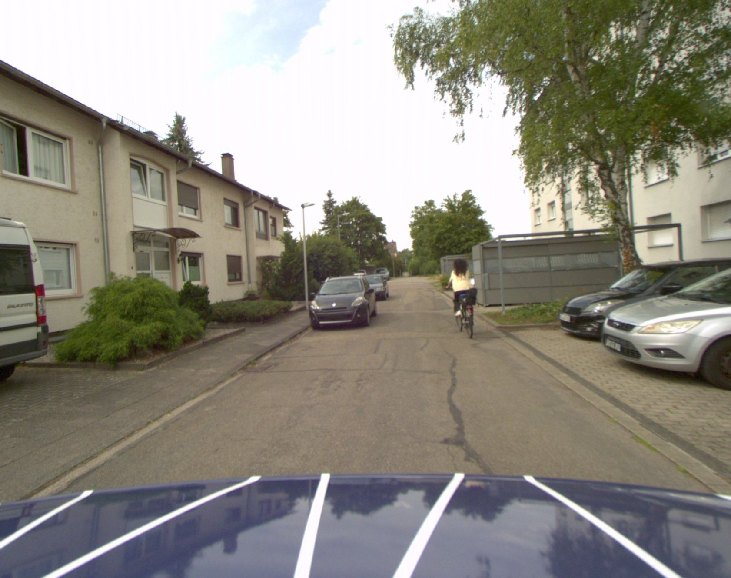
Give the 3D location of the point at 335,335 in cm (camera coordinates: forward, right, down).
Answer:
(1111, -92, 130)

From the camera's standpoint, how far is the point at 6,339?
511 centimetres

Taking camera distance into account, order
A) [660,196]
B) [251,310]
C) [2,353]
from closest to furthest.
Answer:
[2,353]
[251,310]
[660,196]

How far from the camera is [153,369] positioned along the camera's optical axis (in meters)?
6.73

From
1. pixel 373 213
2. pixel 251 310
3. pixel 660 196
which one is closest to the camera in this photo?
pixel 251 310

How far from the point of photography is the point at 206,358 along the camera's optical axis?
8.07 meters

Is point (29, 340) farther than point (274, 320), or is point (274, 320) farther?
point (274, 320)

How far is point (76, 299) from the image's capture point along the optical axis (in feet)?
31.7

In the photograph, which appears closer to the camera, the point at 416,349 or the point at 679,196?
the point at 416,349

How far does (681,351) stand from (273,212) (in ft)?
75.8

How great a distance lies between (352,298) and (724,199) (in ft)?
44.7

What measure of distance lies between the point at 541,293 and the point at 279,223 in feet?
57.2

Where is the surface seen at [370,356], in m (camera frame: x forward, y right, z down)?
(8.00, 0.03, 1.35)

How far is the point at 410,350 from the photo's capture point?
849 centimetres

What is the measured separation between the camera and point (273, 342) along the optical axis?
9.98m

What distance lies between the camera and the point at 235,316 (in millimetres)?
11769

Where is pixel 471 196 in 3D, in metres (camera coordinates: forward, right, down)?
(33.88, 8.52, -7.72)

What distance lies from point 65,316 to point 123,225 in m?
2.87

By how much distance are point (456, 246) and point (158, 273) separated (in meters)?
26.3

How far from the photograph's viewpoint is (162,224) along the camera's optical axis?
12.5m

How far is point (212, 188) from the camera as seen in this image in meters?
17.0

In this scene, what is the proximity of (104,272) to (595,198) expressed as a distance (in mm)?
13448
